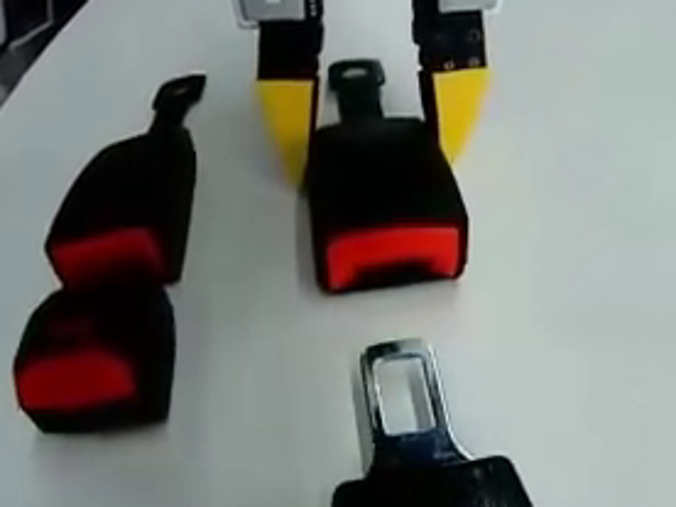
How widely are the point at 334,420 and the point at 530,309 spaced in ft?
0.258

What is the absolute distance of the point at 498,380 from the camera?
0.155m

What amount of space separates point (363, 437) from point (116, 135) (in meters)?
0.223

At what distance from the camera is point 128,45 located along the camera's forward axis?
0.367 meters

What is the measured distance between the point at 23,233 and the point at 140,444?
14.4 centimetres

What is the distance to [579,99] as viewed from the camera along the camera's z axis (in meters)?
0.267

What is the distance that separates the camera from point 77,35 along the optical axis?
1.362 ft

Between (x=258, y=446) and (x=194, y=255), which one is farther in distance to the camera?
(x=194, y=255)

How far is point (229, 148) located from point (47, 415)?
150 millimetres

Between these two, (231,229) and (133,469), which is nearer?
(133,469)

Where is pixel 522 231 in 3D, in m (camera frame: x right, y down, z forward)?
(0.072, -0.011, 0.199)

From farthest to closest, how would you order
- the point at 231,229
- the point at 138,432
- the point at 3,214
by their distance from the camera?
1. the point at 3,214
2. the point at 231,229
3. the point at 138,432

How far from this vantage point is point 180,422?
15.5 cm

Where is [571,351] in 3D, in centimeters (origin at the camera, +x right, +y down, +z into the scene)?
(7.8, 3.1, 16.1)

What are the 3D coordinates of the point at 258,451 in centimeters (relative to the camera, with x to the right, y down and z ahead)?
(-2.5, 5.8, 14.6)

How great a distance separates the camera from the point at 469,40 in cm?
18.6

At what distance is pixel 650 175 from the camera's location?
0.224m

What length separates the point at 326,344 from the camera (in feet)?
0.557

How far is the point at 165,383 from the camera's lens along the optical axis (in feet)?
0.504

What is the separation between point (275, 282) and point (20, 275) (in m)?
0.127

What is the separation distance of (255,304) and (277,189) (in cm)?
6.1

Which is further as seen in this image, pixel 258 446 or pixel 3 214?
pixel 3 214

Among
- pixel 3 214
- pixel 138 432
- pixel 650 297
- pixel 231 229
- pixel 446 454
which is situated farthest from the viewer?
pixel 3 214
